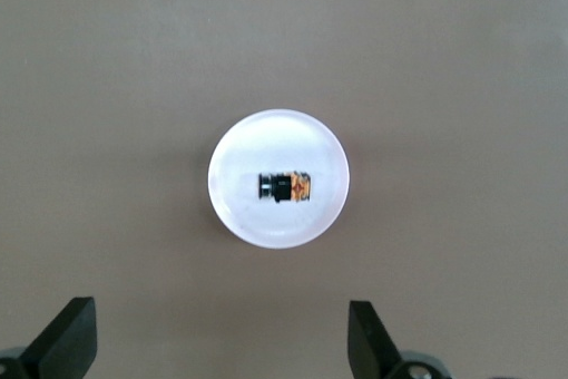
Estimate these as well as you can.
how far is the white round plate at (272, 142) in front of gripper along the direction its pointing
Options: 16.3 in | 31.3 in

16.3 in

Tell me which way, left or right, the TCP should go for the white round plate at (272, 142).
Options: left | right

right

